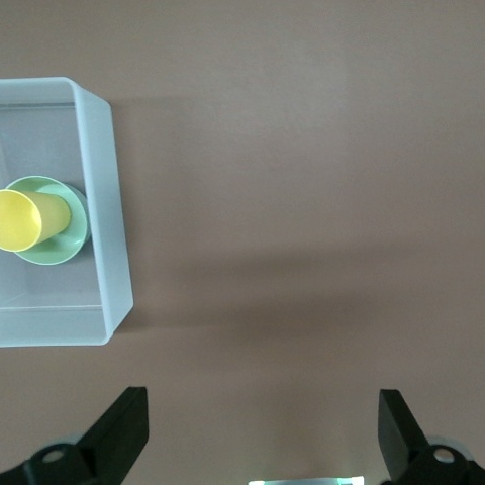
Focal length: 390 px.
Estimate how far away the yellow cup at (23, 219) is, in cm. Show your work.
Real span ≈ 7.6 cm
Edge pixels: (20, 251), (26, 191)
Span in pixels = √((26 - 20)² + (251 - 191)²) = 60 px
Depth = focal length × real span / span in pixels = 390 × 7.6 / 60 = 49.4 cm
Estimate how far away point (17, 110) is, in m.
0.535
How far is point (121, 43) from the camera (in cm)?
51.7
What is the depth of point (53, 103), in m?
0.532
